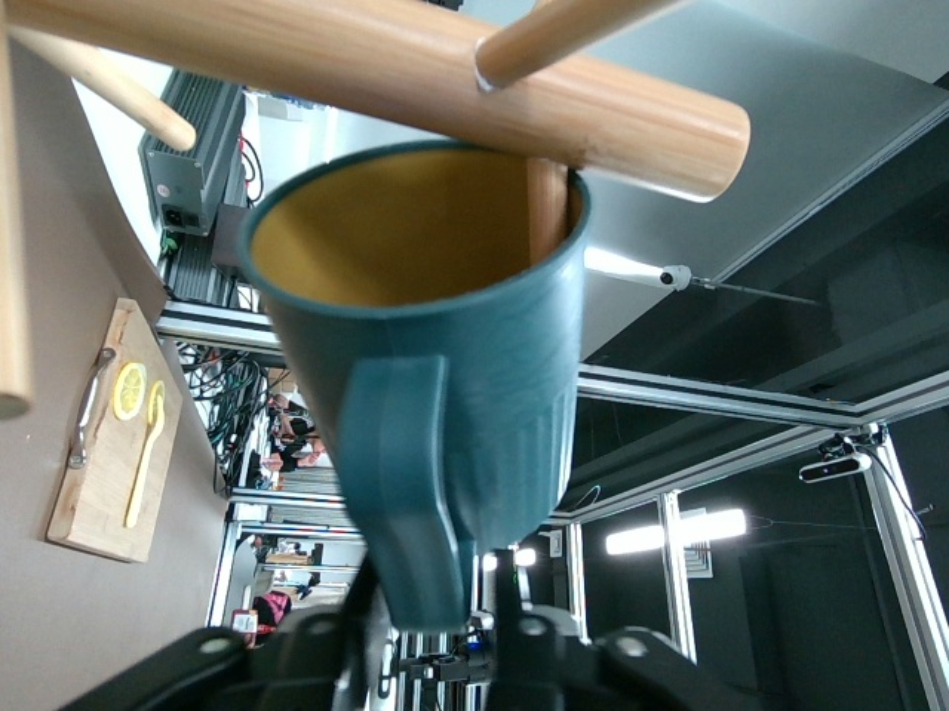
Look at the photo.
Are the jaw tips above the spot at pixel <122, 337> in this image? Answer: no
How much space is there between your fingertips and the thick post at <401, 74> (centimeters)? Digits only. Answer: 13.0
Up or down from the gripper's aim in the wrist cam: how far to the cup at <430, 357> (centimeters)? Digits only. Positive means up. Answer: 6.8
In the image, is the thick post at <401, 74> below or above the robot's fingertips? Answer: above
